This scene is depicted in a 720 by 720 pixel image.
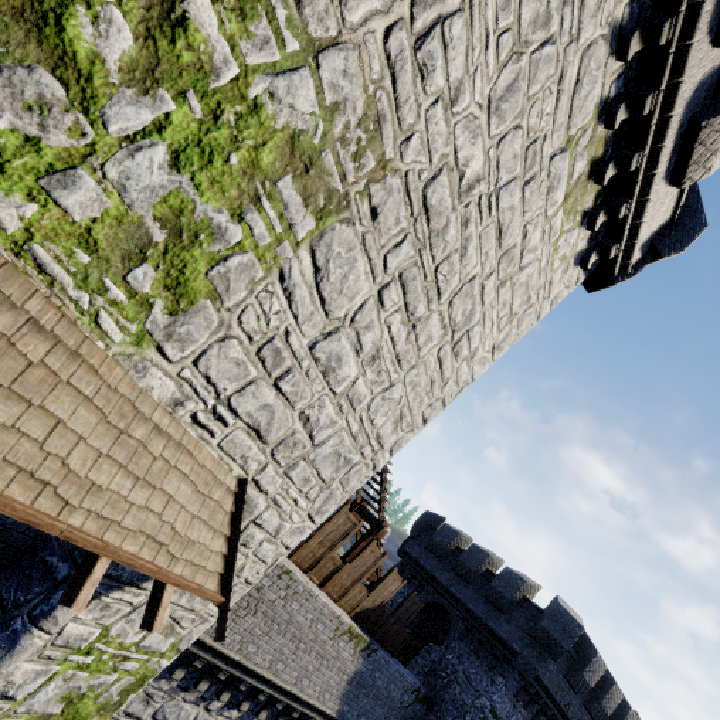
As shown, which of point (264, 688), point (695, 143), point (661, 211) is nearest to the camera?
point (695, 143)

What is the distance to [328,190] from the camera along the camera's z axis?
197 inches

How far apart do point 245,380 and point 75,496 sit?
212cm

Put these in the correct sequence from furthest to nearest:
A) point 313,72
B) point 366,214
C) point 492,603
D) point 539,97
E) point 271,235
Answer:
point 492,603 > point 539,97 > point 366,214 > point 271,235 > point 313,72

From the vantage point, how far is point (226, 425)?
18.6 ft

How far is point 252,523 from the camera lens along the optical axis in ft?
23.0

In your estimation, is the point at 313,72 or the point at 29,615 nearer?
the point at 313,72

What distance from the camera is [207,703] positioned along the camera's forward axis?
39.4ft

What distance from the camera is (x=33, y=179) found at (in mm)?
3397

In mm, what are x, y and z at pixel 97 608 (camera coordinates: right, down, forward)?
(-3398, 3232, 5760)

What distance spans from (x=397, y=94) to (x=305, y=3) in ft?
4.29

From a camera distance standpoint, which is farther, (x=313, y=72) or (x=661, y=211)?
(x=661, y=211)

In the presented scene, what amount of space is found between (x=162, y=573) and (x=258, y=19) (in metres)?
5.39

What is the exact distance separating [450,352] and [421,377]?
74 cm

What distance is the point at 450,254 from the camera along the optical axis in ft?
22.6

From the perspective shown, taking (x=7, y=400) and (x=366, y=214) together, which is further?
(x=366, y=214)

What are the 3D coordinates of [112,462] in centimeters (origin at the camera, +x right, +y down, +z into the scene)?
(-239, 101, 441)

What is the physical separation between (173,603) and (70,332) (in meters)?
4.80

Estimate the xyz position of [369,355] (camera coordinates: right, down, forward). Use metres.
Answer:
(0.15, -0.06, 6.82)

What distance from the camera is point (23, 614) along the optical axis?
5.11m

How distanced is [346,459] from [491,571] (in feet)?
59.7

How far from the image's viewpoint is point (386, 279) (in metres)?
6.26

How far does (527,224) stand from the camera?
25.8 feet
